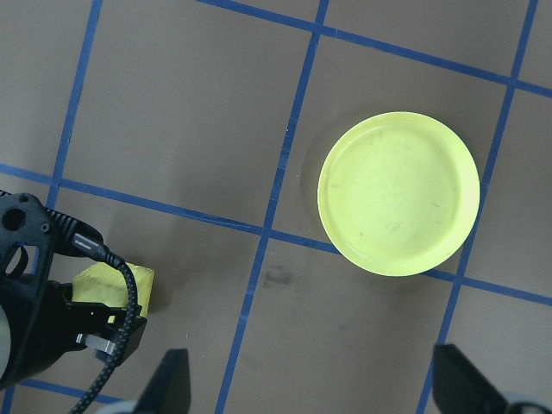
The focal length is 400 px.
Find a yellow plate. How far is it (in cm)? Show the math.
Position in the image: (399, 181)
Opposite edges: (398, 112), (398, 275)
Span in the image = 275 - 112 = 163 px
True span ≈ 18.4 cm
Distance from the camera = focal length * true span / span in the image = 400 * 18.4 / 163 = 45.2 cm
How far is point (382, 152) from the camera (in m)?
0.455
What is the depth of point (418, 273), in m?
0.472
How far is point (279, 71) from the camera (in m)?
0.448
